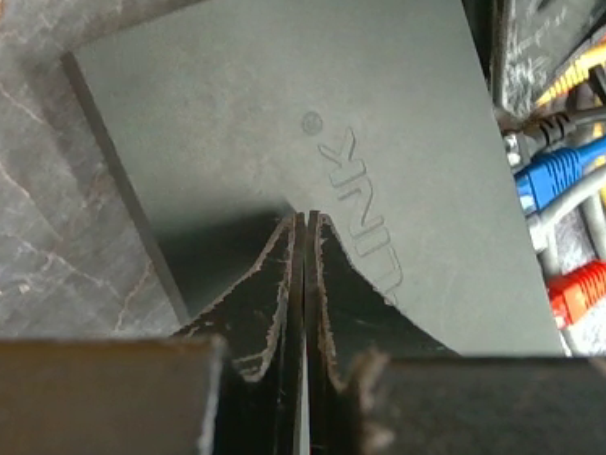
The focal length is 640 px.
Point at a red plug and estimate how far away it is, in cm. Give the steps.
Location: (574, 293)
Endpoints: (572, 273), (589, 307)
Size in pixels = √((589 − 572)² + (307 − 273)²) = 38 px
Physical size ≈ 1.3 cm
Distance = focal length × physical size ÷ size in pixels = 640 × 1.3 ÷ 38 = 21.9 cm
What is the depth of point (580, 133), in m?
0.213
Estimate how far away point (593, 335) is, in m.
0.247
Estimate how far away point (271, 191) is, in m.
0.150
